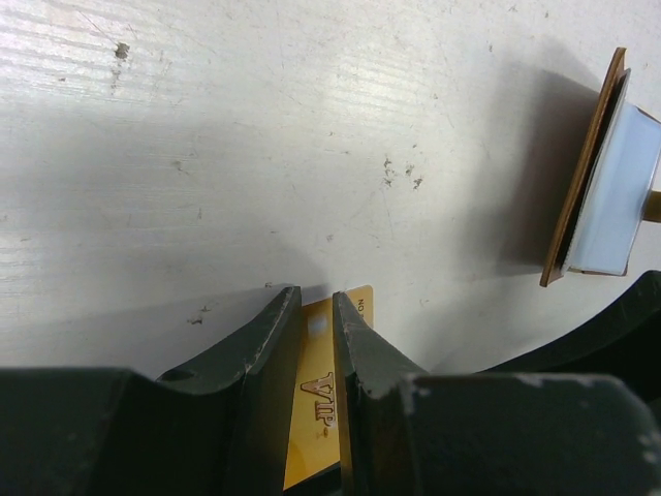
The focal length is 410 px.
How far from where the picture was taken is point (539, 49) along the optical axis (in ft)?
0.614

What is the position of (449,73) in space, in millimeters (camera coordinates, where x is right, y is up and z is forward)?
(49, 72, 163)

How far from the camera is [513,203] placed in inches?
8.20

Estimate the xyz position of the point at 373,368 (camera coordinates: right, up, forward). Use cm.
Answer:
(0.9, -2.2, 7.9)

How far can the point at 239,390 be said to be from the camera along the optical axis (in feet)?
0.205

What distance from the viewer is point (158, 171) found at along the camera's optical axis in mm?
116

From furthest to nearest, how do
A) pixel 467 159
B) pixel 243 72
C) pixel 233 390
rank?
pixel 467 159
pixel 243 72
pixel 233 390

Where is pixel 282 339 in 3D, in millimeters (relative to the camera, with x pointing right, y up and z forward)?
(-11, -22, 102)

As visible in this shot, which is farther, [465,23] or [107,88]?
[465,23]

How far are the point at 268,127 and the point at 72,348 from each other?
8.9 centimetres

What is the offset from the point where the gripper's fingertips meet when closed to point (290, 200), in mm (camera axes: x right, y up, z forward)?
(-8, 35, -8)

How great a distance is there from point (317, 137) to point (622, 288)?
29.1cm

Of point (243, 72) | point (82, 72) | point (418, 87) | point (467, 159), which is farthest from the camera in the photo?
point (467, 159)

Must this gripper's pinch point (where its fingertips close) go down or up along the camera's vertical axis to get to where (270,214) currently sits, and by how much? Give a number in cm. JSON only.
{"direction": "up", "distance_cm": 3.0}

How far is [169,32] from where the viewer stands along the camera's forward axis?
109mm

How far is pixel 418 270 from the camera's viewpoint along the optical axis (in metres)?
0.185

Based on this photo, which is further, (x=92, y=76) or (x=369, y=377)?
(x=92, y=76)

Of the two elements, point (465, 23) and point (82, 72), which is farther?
point (465, 23)

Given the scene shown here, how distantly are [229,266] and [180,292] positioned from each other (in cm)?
1.8

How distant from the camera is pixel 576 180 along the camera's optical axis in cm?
17.3

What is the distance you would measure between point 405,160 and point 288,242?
5.9 cm

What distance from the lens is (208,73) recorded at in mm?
117

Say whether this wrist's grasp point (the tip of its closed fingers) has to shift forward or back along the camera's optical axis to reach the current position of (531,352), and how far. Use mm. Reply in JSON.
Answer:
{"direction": "forward", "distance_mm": 36}

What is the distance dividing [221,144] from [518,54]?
14.3 centimetres

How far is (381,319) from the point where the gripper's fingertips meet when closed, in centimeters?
4.5

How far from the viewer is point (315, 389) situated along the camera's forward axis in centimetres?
17.1

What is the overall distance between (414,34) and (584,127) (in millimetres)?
133
